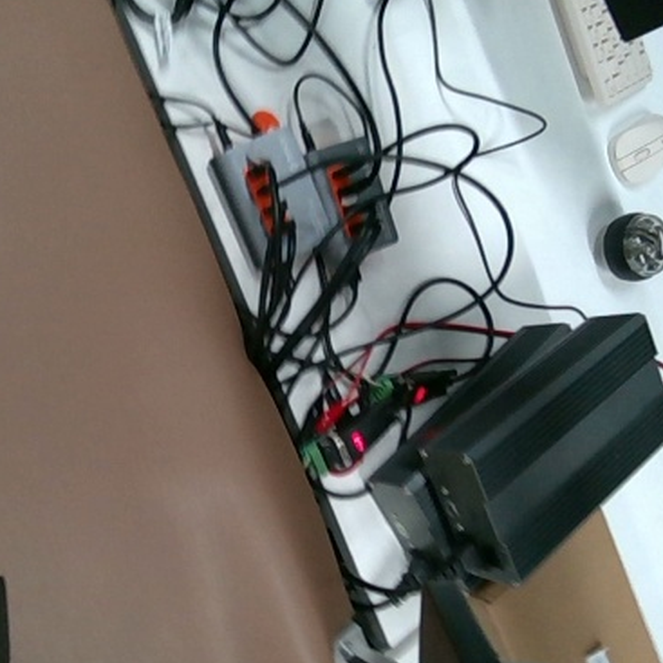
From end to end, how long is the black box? 0.293m
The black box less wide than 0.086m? no
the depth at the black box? 0.541m
